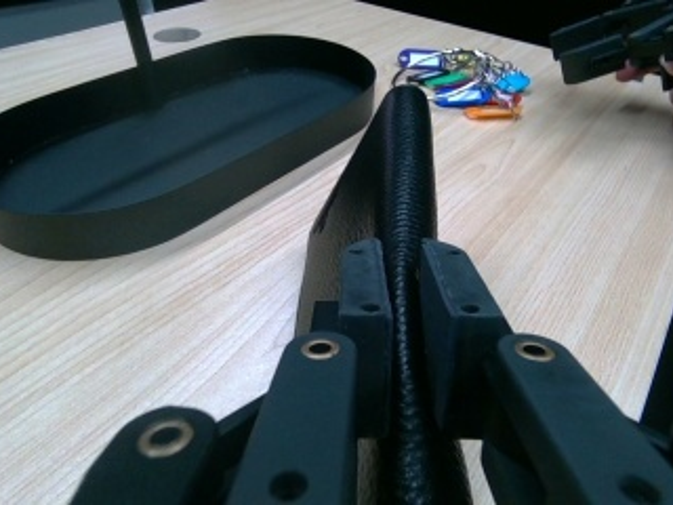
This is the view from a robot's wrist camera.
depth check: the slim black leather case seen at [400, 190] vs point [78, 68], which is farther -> Point [78, 68].
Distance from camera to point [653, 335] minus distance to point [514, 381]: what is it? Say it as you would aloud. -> Fourteen centimetres.
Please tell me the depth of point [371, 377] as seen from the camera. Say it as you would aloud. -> Eight centimetres.
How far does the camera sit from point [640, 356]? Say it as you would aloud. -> Twenty centimetres.
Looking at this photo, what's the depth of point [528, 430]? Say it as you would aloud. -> Six centimetres.
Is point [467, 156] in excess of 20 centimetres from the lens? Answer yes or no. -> Yes.
